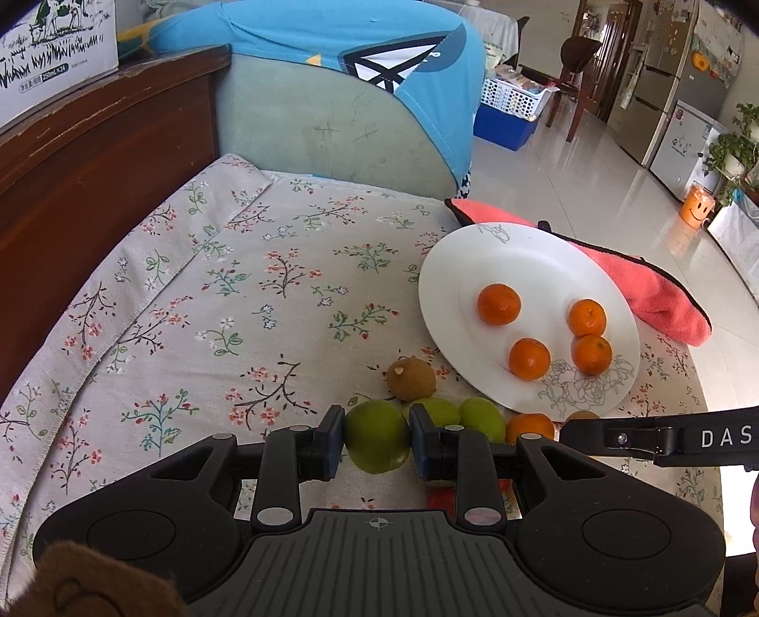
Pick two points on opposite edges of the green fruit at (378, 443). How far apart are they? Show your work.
Actual span ≈ 3.0 cm
Endpoints: (365, 401), (388, 471)
Span in pixels = sqrt((388 - 365)^2 + (471 - 401)^2) = 74 px
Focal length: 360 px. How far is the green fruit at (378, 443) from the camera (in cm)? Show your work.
Distance from the camera = focal length * actual span / span in pixels = 360 * 3.0 / 74 = 14.6 cm
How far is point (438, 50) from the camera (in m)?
0.282
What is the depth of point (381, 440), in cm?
13.3
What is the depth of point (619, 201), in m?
1.419
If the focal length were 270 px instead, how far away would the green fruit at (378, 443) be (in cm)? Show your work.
Distance from the camera = focal length * actual span / span in pixels = 270 * 3.0 / 74 = 10.9 cm
